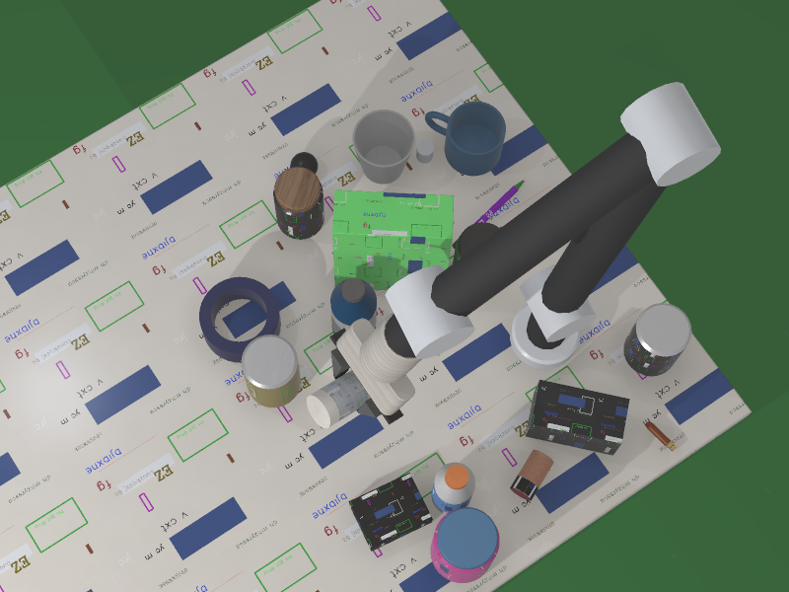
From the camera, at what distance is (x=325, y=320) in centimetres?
214.5

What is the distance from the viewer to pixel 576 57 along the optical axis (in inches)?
127.24

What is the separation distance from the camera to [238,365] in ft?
6.964

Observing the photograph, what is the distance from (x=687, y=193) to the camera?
3.142 m

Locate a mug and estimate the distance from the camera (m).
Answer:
[471,136], 2.232 m

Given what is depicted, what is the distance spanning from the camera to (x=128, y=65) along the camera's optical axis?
3204 mm

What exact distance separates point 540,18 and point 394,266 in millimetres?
1351

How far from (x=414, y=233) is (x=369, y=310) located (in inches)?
5.36

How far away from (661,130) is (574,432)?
61.3 cm

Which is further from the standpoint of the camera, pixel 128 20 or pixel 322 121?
pixel 128 20

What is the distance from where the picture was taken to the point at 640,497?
9.670 ft

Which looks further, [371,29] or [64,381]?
[371,29]

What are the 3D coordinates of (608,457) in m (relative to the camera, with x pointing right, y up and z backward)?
(0.291, -0.219, -2.094)

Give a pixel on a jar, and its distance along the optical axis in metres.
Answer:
(299,202), 2.072 metres

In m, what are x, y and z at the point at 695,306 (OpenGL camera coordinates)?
(0.601, -0.021, -3.068)

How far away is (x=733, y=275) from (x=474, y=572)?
1.342 m

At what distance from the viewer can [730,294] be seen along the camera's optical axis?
3078mm

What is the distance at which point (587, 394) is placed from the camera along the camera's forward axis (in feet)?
6.700

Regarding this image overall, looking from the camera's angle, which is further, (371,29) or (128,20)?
(128,20)
